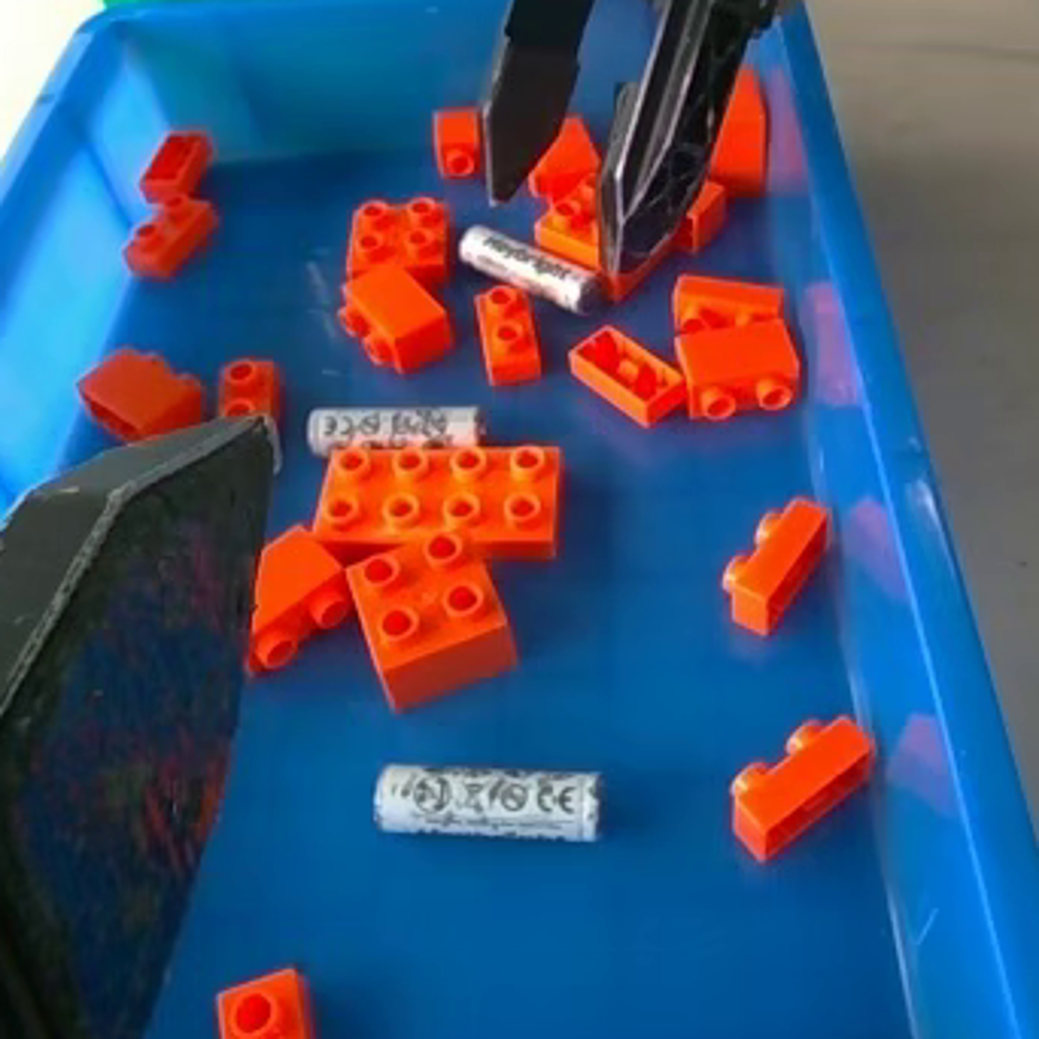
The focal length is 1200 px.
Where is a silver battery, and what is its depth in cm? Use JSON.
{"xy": [417, 797], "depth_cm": 23.6}
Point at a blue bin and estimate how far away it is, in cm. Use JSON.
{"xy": [633, 970], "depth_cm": 22.2}
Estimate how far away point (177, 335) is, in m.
0.347
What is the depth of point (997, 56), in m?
0.420
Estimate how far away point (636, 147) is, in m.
0.291
